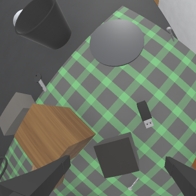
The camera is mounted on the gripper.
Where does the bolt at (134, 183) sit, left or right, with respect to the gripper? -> right
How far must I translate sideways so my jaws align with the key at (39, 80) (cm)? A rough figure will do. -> 16 left
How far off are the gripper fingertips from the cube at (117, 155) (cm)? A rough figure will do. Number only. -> 4
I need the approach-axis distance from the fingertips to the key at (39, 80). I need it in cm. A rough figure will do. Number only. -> 11
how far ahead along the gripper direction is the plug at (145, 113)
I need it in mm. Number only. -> 75
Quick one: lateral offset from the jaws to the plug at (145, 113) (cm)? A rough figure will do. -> 4 right
